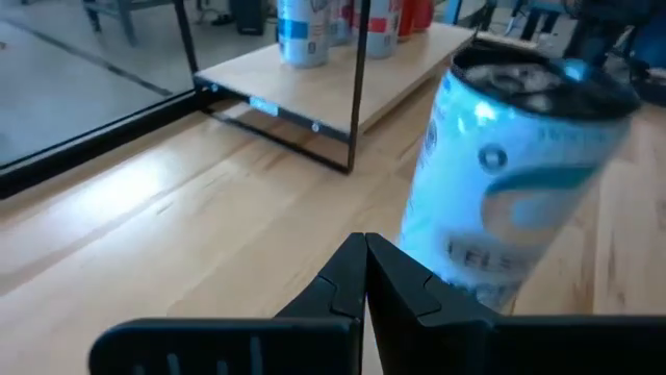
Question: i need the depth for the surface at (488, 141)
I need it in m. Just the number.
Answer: 0.094

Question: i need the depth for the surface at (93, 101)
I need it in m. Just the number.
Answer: 2.114

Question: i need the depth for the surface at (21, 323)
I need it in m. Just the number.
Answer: 0.192

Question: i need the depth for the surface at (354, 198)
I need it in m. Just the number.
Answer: 0.290

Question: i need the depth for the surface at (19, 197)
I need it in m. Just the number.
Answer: 0.267

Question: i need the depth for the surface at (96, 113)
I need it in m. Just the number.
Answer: 2.009

